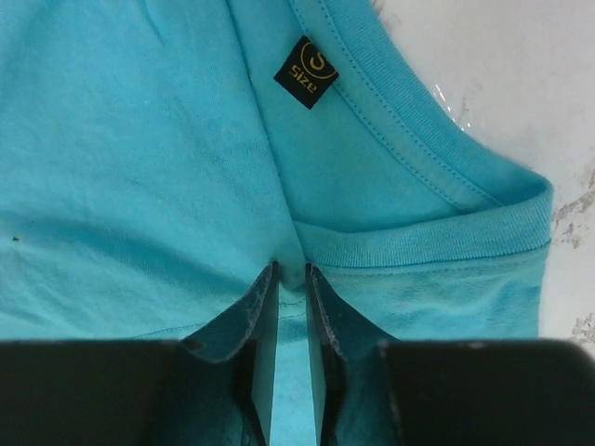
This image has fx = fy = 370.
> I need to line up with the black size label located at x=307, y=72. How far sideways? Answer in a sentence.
The arm's lateral step to align the jaws with the black size label located at x=307, y=72 is 6 mm right.
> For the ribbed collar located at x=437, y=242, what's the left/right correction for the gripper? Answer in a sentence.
Measured sideways from the fingers, the position of the ribbed collar located at x=437, y=242 is 55 mm right.
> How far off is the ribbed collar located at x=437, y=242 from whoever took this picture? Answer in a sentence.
The estimated depth of the ribbed collar located at x=437, y=242 from the camera is 135 mm.
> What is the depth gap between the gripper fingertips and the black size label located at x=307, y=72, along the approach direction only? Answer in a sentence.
Moving straight along its axis, the tool tip reaches the level of the black size label located at x=307, y=72 after 32 mm.
